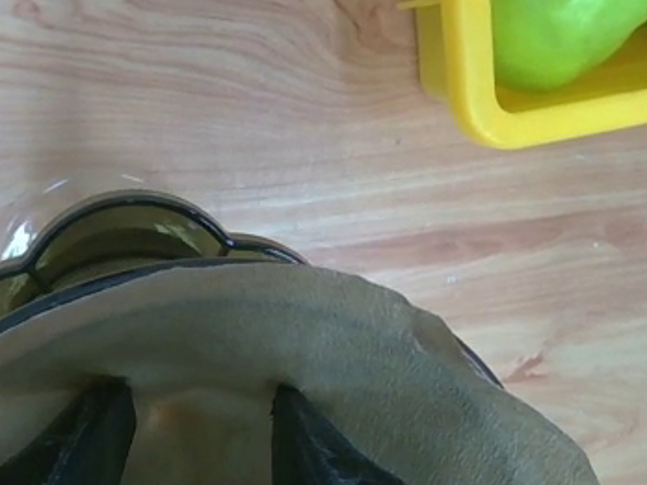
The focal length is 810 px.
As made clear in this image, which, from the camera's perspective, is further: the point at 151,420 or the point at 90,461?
the point at 151,420

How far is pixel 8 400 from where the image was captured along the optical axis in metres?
0.117

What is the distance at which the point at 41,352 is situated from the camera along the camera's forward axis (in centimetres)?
11.6

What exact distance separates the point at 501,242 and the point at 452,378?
0.230 m

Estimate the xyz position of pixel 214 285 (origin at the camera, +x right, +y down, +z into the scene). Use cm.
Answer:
(-1.7, 0.7, 12.4)

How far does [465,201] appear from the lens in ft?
1.143

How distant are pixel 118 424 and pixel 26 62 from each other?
0.625 ft

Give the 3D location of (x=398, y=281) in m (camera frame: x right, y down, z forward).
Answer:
(0.030, 0.017, 0.345)

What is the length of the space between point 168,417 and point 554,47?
0.195 meters

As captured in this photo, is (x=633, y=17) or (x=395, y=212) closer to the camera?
(x=633, y=17)

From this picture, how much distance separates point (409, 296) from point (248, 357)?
0.725 ft

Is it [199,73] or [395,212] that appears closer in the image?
[199,73]

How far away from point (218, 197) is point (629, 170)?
182mm

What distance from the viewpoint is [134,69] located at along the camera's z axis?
291mm

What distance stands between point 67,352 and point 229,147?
7.75 inches

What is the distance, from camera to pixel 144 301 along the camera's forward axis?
0.120m

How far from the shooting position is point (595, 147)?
1.194 ft

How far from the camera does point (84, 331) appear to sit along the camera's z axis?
0.118m

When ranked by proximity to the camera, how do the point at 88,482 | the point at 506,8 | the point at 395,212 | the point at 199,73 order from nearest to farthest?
the point at 88,482 → the point at 506,8 → the point at 199,73 → the point at 395,212

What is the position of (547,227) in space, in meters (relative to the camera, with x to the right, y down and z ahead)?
(0.094, -0.006, 0.364)

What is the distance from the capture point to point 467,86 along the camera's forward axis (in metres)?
0.270

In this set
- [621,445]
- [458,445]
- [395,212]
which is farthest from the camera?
[621,445]

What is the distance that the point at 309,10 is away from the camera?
12.17 inches
